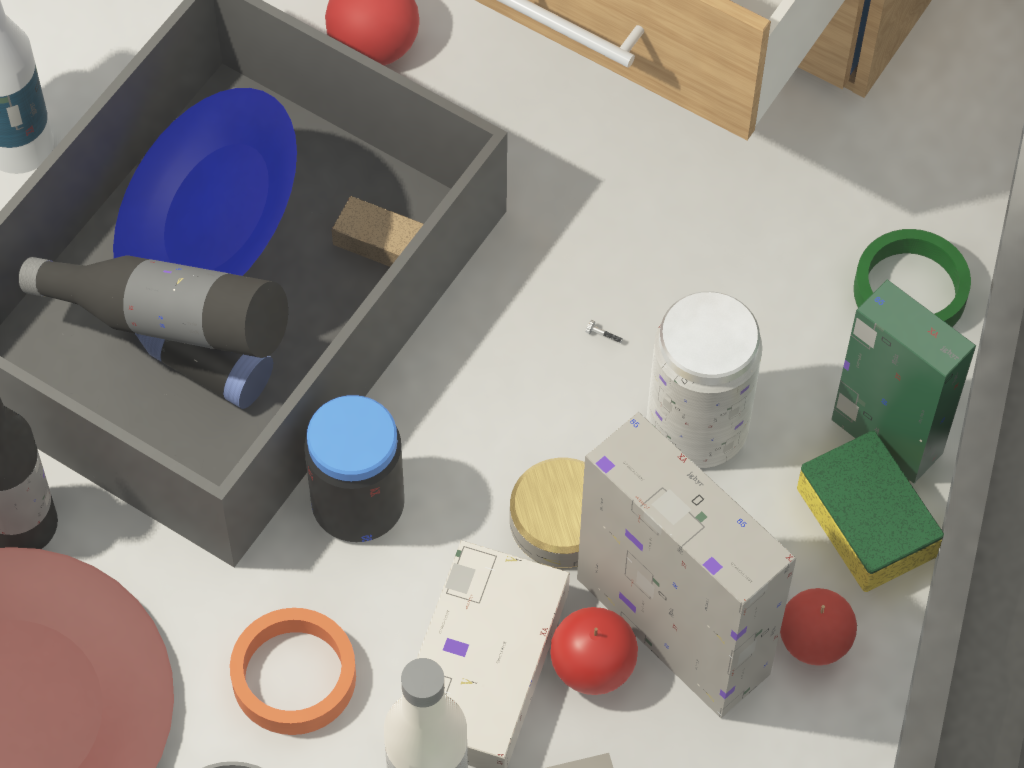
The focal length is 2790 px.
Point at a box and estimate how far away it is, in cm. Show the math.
Pixel: (373, 231)
Opposite edges: (338, 218), (406, 245)
Span in the image = sqrt((406 - 338)**2 + (245 - 218)**2) = 73 px
Physical span ~ 6.3 cm
Distance = focal length * physical span / span in the image = 2790 * 6.3 / 73 = 240.8 cm
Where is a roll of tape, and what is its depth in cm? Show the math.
Pixel: (290, 625)
Opposite edges: (293, 608), (293, 734)
Span in the image = 734 - 608 = 126 px
Physical span ~ 10.0 cm
Distance = focal length * physical span / span in the image = 2790 * 10.0 / 126 = 221.4 cm
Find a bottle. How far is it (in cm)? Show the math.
Pixel: (169, 301)
Opposite edges: (146, 335), (160, 261)
Span in the image = sqrt((160 - 146)**2 + (335 - 261)**2) = 75 px
Physical span ~ 6.0 cm
Distance = focal length * physical span / span in the image = 2790 * 6.0 / 75 = 223.2 cm
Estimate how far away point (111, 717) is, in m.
2.152
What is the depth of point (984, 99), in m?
2.446
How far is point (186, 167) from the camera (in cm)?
233.2
